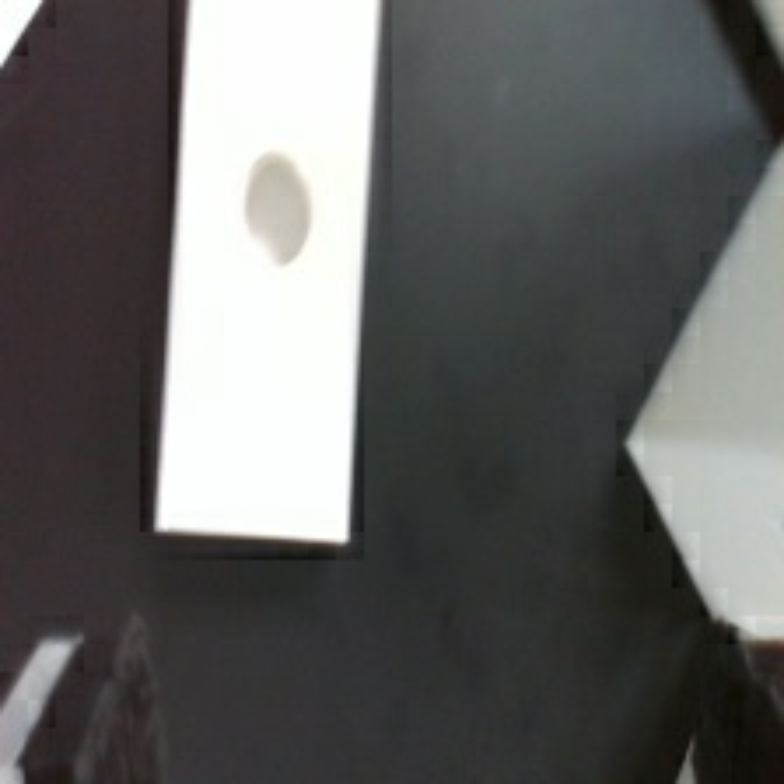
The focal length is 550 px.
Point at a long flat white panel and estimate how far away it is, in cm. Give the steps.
Position in the image: (264, 281)
Endpoints: (173, 266), (361, 278)
Size in pixels = sqrt((361 - 173)^2 + (278 - 266)^2) = 188 px
True size: about 5.8 cm
Depth = focal length * true size / size in pixels = 550 * 5.8 / 188 = 17.0 cm
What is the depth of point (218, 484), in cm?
17.2
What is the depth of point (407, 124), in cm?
21.7
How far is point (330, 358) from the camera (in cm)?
17.9
